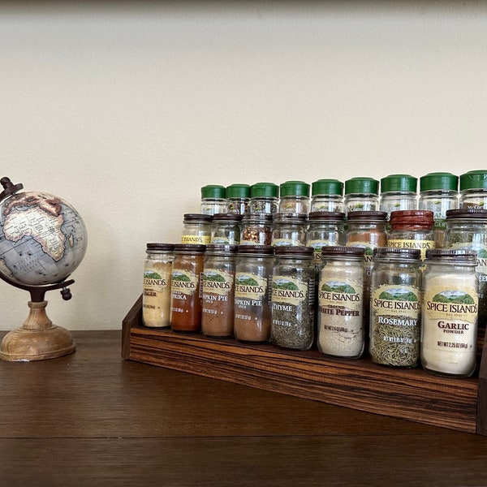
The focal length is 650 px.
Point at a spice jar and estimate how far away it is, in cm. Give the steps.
Position in the image: (449, 312)
Edge pixels: (449, 374), (450, 249)
Apparent span = √((450 − 449)² + (374 − 249)²) = 125 px
True span ≈ 11.7 cm
Depth = focal length × true span / apparent span = 650 × 11.7 / 125 = 60.8 cm
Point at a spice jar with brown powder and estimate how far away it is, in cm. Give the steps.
Position in the image: (253, 293)
Edge pixels: (251, 341), (255, 245)
Apparent span = √((255 − 251)² + (341 − 245)²) = 96 px
True span ≈ 10.4 cm
Depth = focal length × true span / apparent span = 650 × 10.4 / 96 = 70.4 cm
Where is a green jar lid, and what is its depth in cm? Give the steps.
Position in the image: (438, 182)
Edge pixels: (420, 182), (458, 181)
Apparent span = √((458 − 420)² + (182 − 181)²) = 38 px
True span ≈ 4.1 cm
Depth = focal length × true span / apparent span = 650 × 4.1 / 38 = 70.1 cm
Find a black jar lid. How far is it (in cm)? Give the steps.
Position in the image: (452, 255)
Edge pixels: (426, 253), (476, 256)
Apparent span = √((476 − 426)² + (256 − 253)²) = 50 px
True span ≈ 4.7 cm
Depth = focal length × true span / apparent span = 650 × 4.7 / 50 = 61.1 cm
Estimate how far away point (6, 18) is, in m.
0.962
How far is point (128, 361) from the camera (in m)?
0.769
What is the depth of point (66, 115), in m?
0.968
